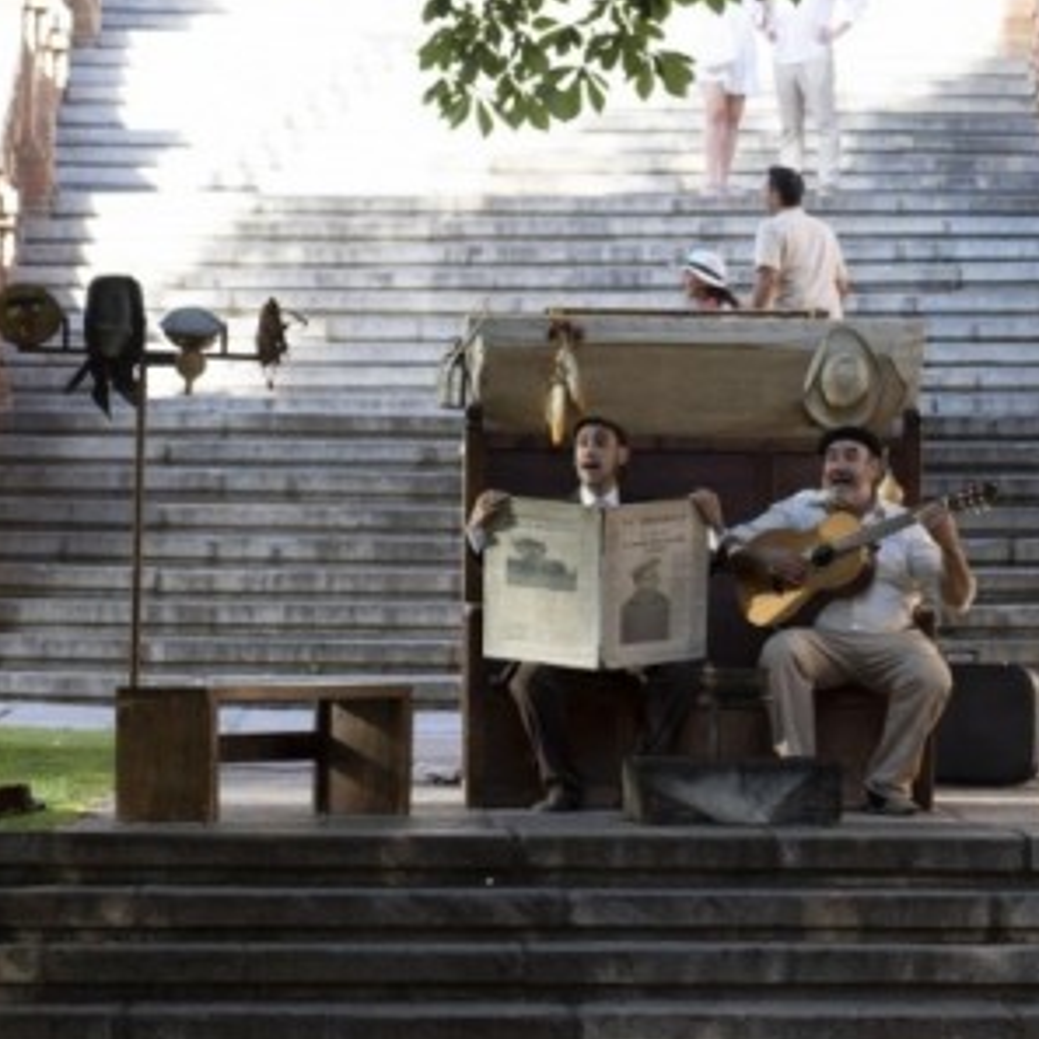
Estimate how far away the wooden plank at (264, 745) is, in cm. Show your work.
Endpoints: (218, 747), (322, 746)
Physical size ≈ 33.7 cm
Apparent size = √((322 − 218)² + (747 − 746)²) = 104 px
Focal length ≈ 5010 px
Distance = focal length × physical size ÷ apparent size = 5010 × 33.7 ÷ 104 = 1623.4 cm
